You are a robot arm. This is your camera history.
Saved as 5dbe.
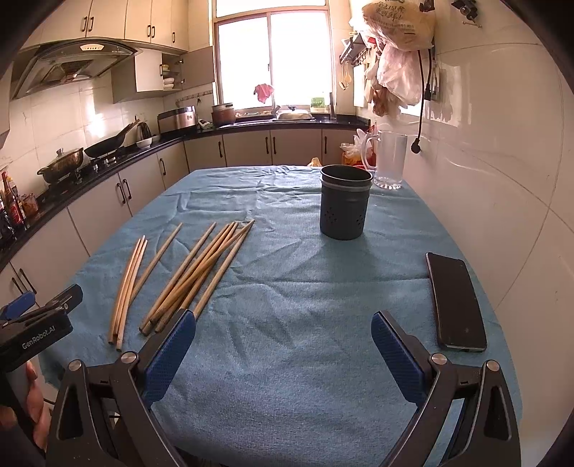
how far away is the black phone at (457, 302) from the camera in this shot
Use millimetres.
approximately 207 mm

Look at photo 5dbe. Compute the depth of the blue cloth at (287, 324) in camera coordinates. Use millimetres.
approximately 220 mm

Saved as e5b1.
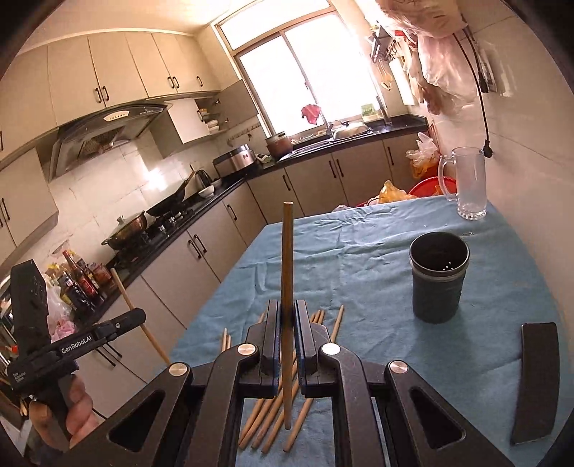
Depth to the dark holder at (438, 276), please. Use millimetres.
approximately 199 mm

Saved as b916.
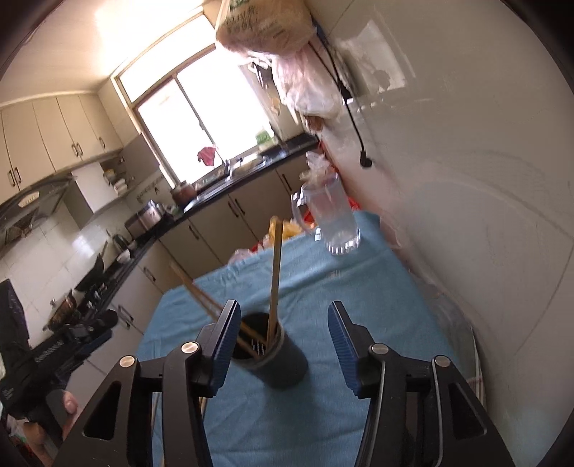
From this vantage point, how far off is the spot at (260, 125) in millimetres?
approximately 1744 mm

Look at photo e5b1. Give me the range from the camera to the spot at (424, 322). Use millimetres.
approximately 250 mm

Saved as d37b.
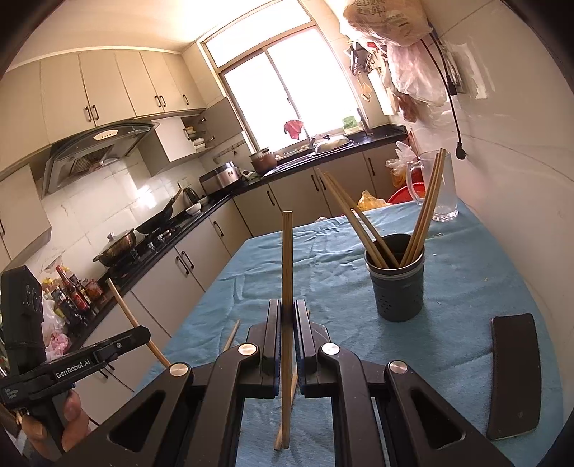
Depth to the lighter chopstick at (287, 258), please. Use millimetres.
approximately 112 mm

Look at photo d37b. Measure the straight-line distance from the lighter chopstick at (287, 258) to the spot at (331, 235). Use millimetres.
approximately 474 mm

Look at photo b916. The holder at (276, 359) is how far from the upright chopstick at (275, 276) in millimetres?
approximately 98 mm

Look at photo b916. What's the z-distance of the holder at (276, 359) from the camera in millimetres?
approximately 232 mm

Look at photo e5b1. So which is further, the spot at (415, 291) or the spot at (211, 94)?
the spot at (211, 94)

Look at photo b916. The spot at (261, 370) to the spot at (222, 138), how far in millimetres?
approximately 2027 mm

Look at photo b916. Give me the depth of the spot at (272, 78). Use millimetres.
approximately 1325 mm

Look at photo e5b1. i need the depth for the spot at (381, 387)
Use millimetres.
approximately 60 mm

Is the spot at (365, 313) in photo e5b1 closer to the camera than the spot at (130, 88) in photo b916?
yes

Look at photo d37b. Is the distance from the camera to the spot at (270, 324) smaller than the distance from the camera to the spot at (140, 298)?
yes

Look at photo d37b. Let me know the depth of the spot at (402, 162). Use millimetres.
approximately 1044 mm

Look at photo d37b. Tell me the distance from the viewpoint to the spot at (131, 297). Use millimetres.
approximately 874 mm

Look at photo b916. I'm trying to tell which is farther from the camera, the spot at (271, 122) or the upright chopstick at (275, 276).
the spot at (271, 122)

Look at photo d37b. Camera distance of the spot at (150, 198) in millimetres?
approximately 1634 mm

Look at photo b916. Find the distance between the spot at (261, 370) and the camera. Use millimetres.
approximately 231 mm

